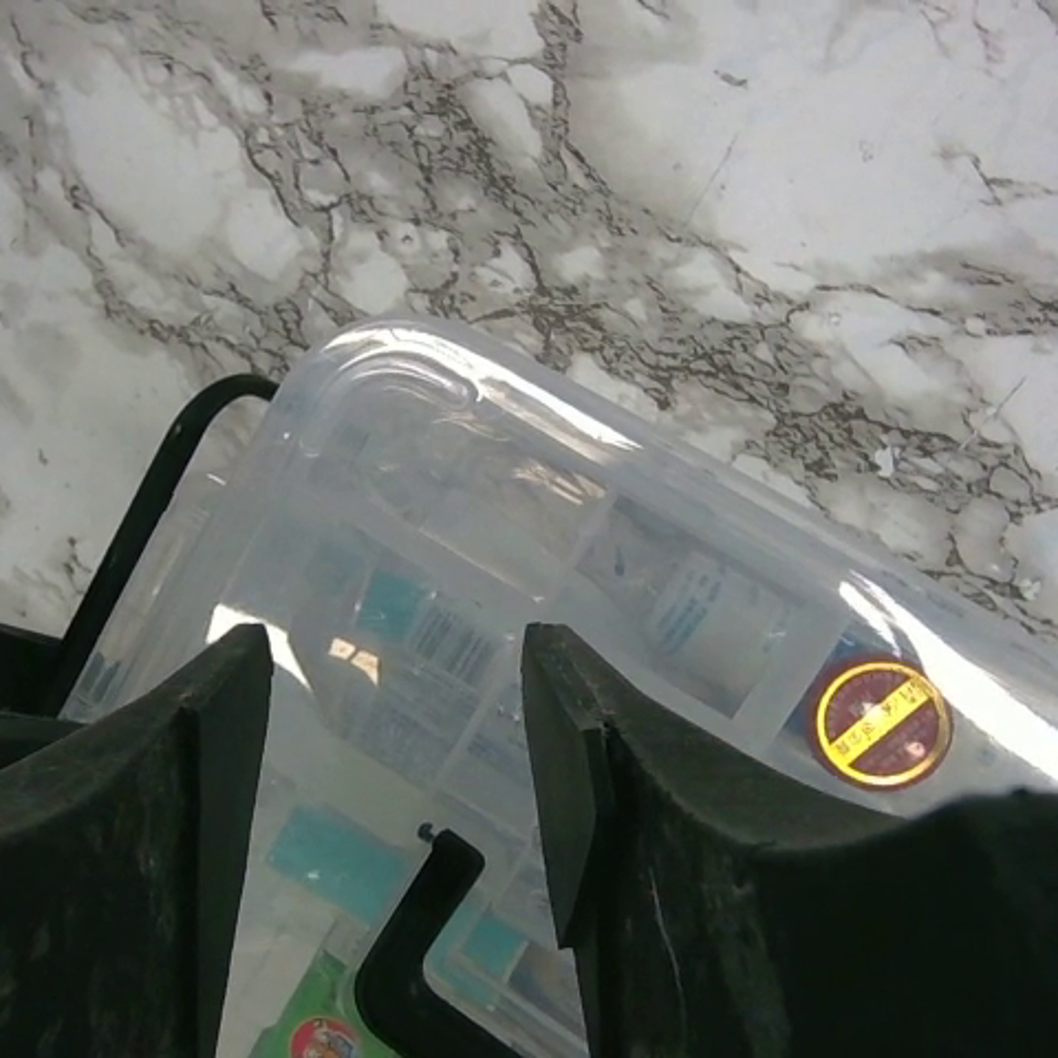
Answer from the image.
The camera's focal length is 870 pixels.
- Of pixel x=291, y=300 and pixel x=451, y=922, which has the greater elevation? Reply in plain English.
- Pixel x=451, y=922 is higher.
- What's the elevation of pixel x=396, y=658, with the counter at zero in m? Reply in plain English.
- Its height is 0.132 meters.
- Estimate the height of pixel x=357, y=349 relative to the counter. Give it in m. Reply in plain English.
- Its height is 0.134 meters.
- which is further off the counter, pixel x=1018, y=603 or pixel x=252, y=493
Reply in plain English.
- It's pixel x=252, y=493.
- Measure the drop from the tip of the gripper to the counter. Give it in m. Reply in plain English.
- I'd estimate 0.141 meters.
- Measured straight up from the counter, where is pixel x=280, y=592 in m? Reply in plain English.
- It's 0.132 meters up.
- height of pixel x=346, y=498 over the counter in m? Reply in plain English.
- Its height is 0.133 meters.
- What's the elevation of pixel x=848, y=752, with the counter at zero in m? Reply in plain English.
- Its height is 0.130 meters.
